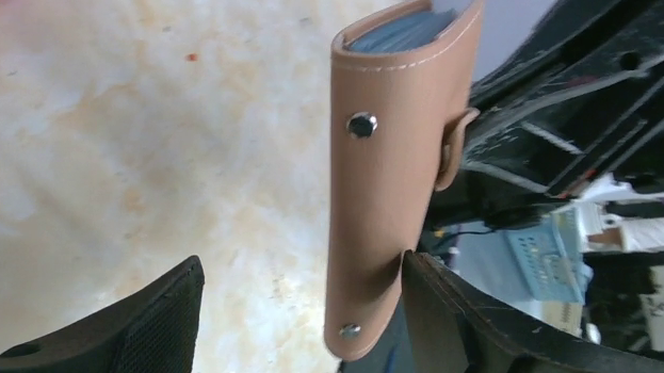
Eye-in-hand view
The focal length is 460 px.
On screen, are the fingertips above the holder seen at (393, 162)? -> No.
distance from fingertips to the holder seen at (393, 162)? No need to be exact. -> 2 inches from the fingertips.
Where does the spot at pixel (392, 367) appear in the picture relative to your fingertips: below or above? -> The spot at pixel (392, 367) appears below the fingertips in the picture.
